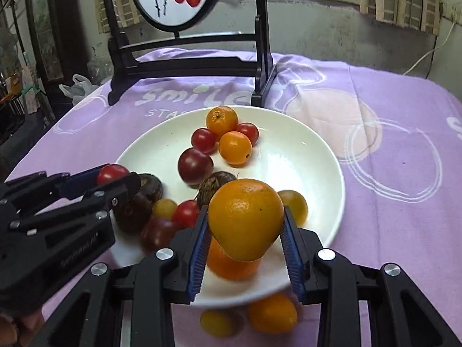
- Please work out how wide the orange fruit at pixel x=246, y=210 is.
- about 3.6 centimetres
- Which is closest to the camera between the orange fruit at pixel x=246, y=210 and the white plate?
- the orange fruit
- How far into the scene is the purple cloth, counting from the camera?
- about 19.3 centimetres
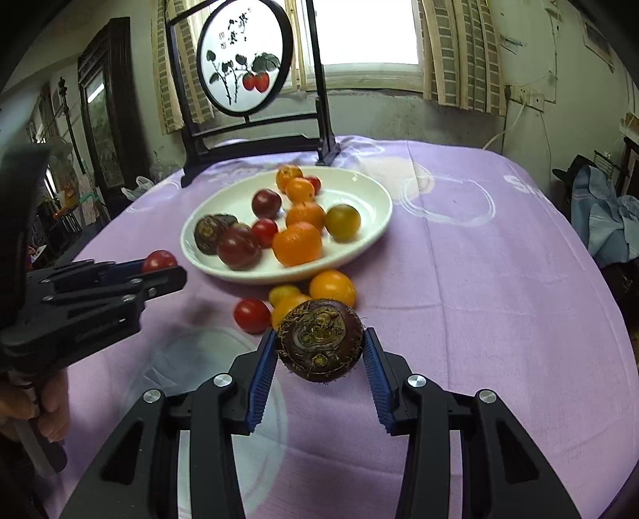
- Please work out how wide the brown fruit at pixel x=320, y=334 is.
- about 3.7 centimetres
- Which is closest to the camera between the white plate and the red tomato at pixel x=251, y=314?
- the red tomato
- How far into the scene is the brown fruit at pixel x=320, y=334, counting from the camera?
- about 10.8 centimetres
